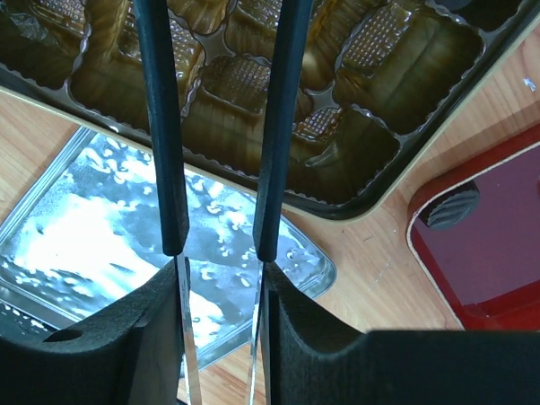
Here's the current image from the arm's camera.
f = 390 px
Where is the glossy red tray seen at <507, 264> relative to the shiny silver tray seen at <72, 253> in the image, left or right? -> right
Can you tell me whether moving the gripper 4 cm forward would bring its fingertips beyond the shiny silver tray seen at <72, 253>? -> no
